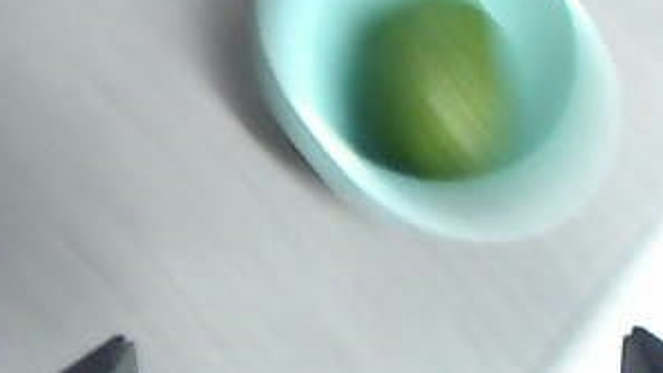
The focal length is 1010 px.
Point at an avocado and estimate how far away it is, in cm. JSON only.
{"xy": [431, 85], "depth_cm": 34.3}
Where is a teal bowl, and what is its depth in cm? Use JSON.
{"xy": [302, 7], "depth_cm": 36.4}
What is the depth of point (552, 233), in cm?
39.6
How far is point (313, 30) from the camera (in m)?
0.37
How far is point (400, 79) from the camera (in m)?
0.35
